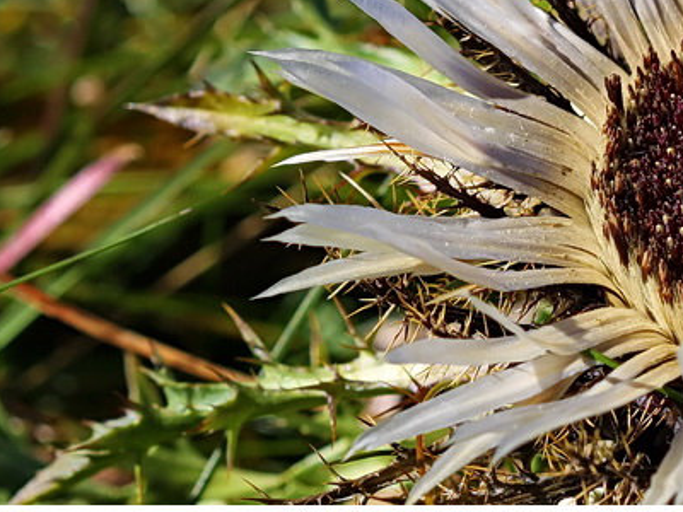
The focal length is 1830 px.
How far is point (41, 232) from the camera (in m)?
0.22
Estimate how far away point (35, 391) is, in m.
0.22
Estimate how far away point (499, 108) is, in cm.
17.5
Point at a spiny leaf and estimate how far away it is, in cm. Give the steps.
Pixel: (251, 120)
Edge pixels: (134, 103), (379, 142)
Size in the image = √((379 − 134)² + (142 − 103)²) = 248 px
True size ≈ 2.6 cm
Distance from the camera = focal length × true size ÷ size in the image = 1830 × 2.6 ÷ 248 = 19.2 cm
